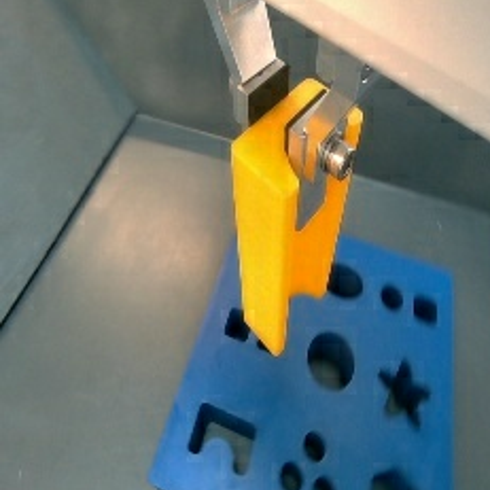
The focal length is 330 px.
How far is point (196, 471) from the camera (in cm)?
25.8
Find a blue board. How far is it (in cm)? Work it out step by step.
Location: (348, 427)
Opposite edges: (183, 383), (452, 383)
Span in pixels = 452 − 183 = 269 px
Physical span ≈ 23.6 cm
Distance = focal length × physical span ÷ span in pixels = 330 × 23.6 ÷ 269 = 29.0 cm
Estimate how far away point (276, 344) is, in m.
0.18
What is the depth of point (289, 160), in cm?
11.7
